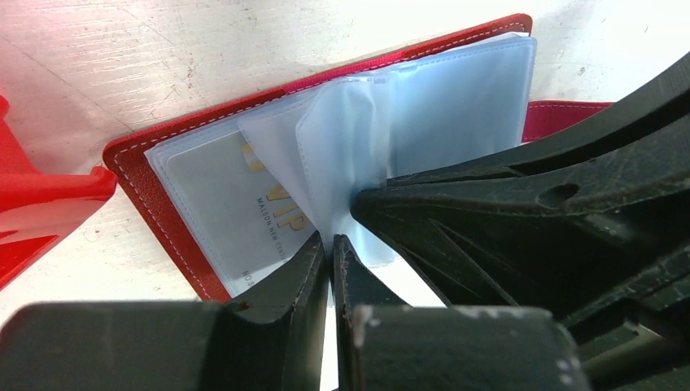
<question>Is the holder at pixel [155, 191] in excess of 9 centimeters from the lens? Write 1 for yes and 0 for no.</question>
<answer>1</answer>
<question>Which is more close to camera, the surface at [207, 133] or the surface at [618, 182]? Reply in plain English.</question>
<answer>Between the surface at [207, 133] and the surface at [618, 182], the one that comes first in depth is the surface at [618, 182].</answer>
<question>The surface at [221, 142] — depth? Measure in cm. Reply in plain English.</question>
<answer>The range from the camera to the surface at [221, 142] is 11.8 centimeters.</answer>
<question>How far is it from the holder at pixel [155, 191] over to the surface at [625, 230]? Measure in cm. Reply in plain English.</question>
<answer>The surface at [625, 230] lies at a distance from the holder at pixel [155, 191] of about 13.4 centimeters.</answer>
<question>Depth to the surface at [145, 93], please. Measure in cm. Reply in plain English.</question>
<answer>The picture puts the surface at [145, 93] at a depth of 10.3 centimeters.</answer>
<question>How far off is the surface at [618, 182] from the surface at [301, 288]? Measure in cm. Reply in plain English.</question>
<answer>A straight line from the surface at [301, 288] to the surface at [618, 182] would be 7.6 centimeters long.</answer>
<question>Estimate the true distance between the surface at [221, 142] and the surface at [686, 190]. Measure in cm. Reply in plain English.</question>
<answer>The surface at [221, 142] and the surface at [686, 190] sit about 12.0 centimeters from each other.</answer>
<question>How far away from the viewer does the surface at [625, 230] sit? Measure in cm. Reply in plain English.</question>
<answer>In this image, the depth of the surface at [625, 230] is roughly 7.7 centimeters.</answer>
